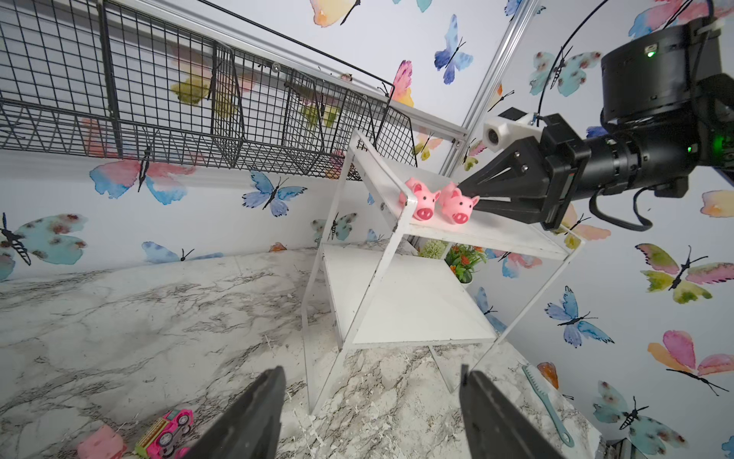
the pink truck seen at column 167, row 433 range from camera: 29.9cm
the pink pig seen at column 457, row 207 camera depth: 25.1cm
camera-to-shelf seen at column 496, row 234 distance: 30.9cm
